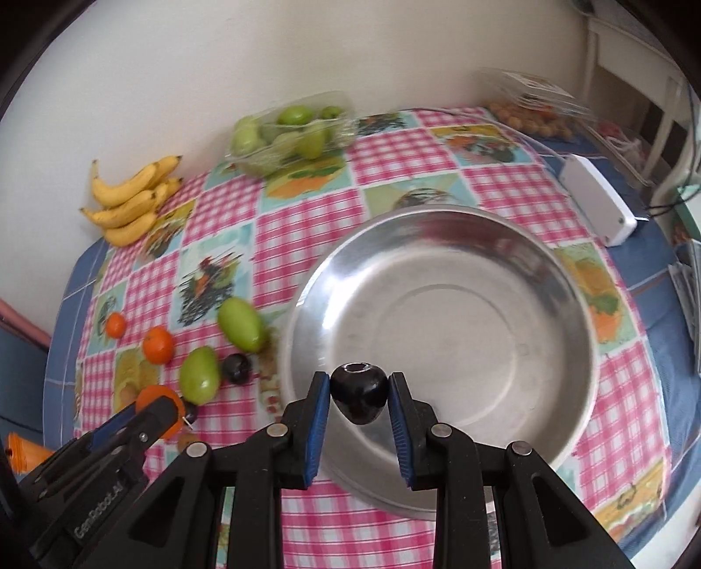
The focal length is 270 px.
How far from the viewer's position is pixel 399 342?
203 millimetres

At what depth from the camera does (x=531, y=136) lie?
289mm

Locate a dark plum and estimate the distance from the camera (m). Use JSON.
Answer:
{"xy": [359, 396], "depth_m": 0.112}

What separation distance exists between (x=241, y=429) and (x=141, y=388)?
0.158 meters

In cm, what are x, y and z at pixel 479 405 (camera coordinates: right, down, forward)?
(9.0, 7.0, 17.1)

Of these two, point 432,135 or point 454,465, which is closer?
point 454,465

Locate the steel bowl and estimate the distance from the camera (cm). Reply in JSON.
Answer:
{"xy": [482, 315], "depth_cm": 19.8}

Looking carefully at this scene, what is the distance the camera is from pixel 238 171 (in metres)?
0.366

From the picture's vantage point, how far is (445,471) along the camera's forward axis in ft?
0.200

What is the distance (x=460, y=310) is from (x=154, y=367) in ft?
1.050

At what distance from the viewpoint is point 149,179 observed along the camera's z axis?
1.046ft

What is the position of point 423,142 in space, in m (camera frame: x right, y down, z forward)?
(0.094, -0.228, 0.310)

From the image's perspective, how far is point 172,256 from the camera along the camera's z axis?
0.997ft

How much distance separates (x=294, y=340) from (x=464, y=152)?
30.2 cm

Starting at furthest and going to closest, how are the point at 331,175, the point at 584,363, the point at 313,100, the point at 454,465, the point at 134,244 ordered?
1. the point at 134,244
2. the point at 313,100
3. the point at 331,175
4. the point at 584,363
5. the point at 454,465

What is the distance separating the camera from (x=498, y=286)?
0.204 meters

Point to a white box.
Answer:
[600,206]

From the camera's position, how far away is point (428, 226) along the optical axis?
0.715 ft

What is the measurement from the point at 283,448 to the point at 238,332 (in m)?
0.148

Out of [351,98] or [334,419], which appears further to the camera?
[351,98]
